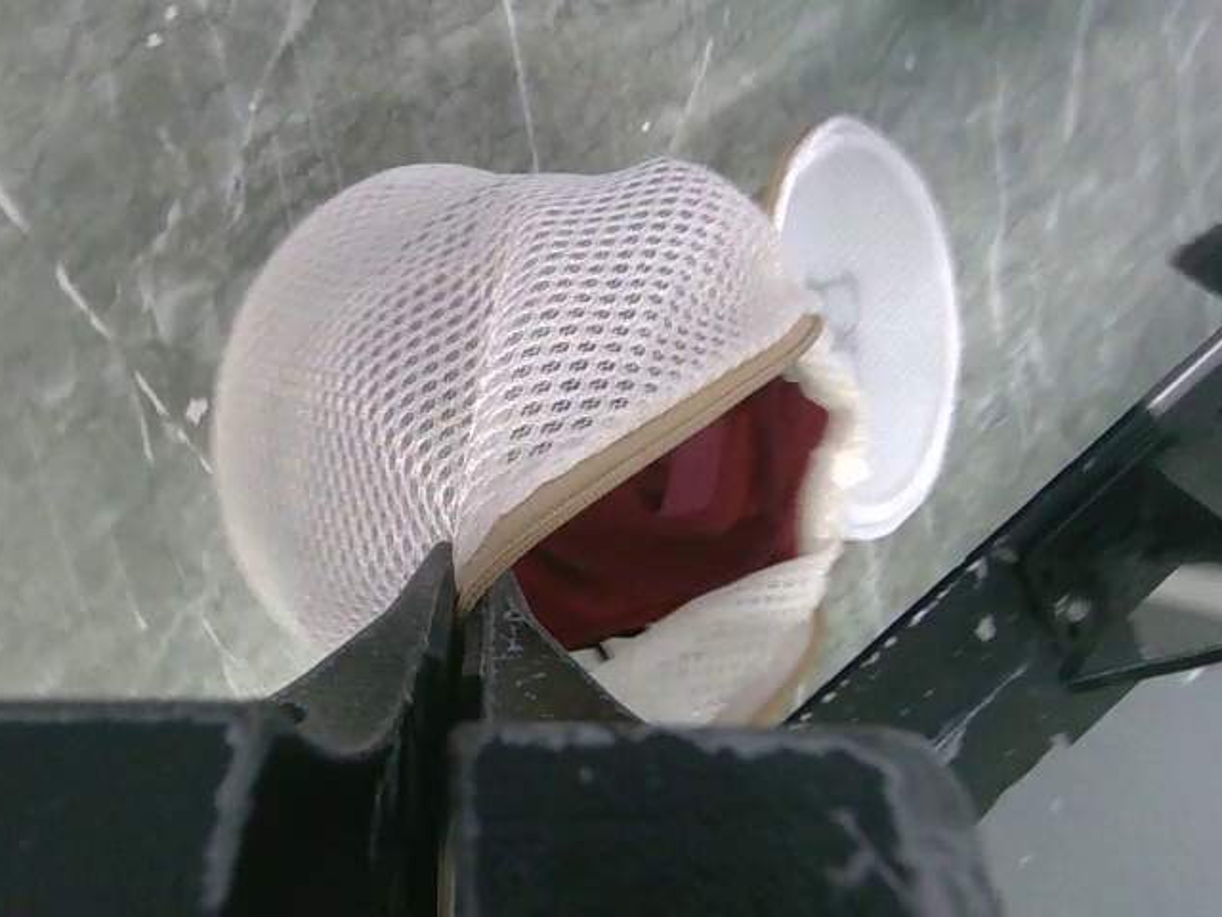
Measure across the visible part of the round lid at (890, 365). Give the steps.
True size ≈ 16.2 cm
Edges: (833, 118), (922, 501)
Size in the image = √((922 - 833)² + (501 - 118)²) = 393 px
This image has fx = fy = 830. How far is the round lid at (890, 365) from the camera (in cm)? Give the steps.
Depth = focal length · true size / size in the image = 830 · 16.2 / 393 = 34.2 cm
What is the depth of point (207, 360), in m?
0.282
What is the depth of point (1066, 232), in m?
0.395
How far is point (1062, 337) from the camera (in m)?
0.401
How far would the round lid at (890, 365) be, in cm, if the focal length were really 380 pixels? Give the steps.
Depth = focal length · true size / size in the image = 380 · 16.2 / 393 = 15.7 cm
